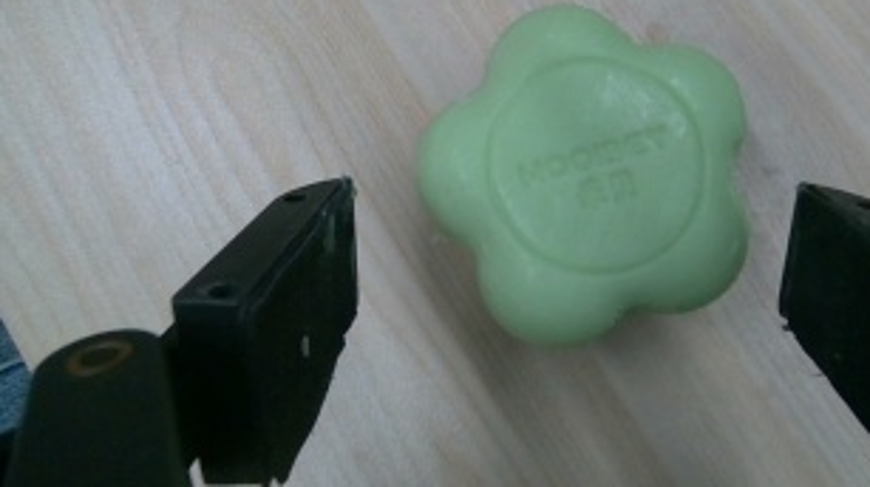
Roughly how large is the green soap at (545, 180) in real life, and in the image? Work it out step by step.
Actual size ≈ 6.0 cm
Edge pixels: (435, 212), (743, 123)
Size in pixels = √((743 − 435)² + (212 − 123)²) = 321 px
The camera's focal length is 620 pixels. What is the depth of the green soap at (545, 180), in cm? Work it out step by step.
Distance = focal length × actual size / size in pixels = 620 × 6.0 / 321 = 11.6 cm
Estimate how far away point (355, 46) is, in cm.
14.9
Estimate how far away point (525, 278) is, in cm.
10.8
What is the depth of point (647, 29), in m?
0.151
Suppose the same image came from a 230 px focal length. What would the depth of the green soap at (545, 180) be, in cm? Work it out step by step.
Distance = focal length × actual size / size in pixels = 230 × 6.0 / 321 = 4.3 cm
